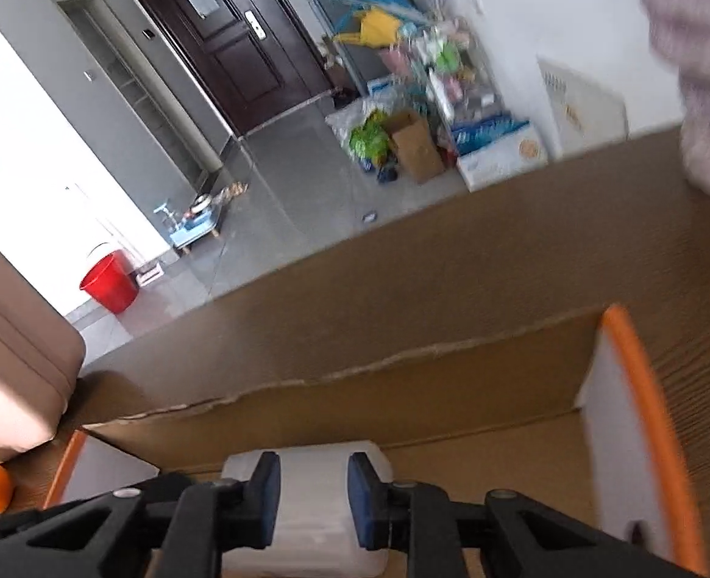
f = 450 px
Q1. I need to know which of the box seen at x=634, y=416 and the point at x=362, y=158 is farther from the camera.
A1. the point at x=362, y=158

